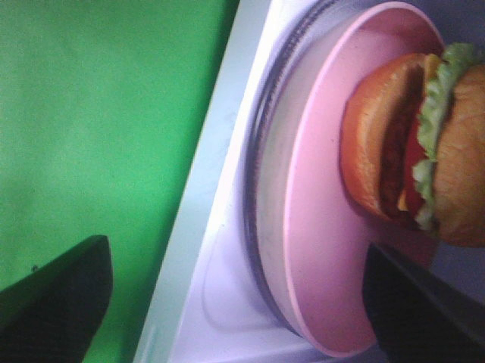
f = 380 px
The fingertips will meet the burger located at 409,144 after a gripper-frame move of 3 in to the right, 1 in up and 3 in forward.
